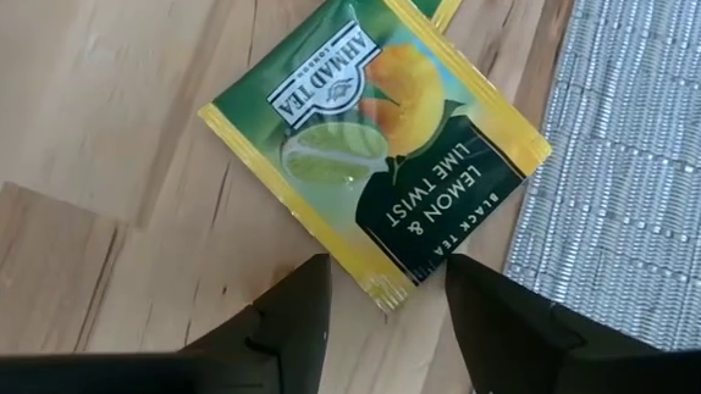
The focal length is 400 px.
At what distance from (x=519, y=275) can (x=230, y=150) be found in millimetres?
82

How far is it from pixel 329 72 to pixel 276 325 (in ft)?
0.218

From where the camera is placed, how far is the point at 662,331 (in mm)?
99

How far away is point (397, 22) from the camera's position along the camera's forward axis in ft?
0.344

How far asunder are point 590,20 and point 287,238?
0.332ft

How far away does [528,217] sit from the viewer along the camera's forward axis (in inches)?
4.01

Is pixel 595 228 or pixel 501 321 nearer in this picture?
pixel 501 321

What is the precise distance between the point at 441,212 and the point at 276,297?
0.047 meters

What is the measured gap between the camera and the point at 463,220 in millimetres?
100

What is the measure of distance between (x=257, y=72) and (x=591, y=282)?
0.103 m

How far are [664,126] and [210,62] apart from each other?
12.3 cm

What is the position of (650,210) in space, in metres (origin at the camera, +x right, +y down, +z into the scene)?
(0.079, 0.004, 0.101)

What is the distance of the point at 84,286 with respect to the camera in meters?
0.103

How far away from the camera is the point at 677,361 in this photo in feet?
0.126

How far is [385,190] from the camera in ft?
0.332

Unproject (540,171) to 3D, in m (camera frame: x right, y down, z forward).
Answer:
(0.050, -0.007, 0.103)

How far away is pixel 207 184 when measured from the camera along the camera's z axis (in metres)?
0.105

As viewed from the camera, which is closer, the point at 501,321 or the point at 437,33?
the point at 501,321

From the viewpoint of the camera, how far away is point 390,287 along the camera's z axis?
100 mm

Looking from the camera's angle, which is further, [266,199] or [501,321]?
[266,199]

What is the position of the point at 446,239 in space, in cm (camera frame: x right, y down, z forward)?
(2.4, 1.1, 10.0)
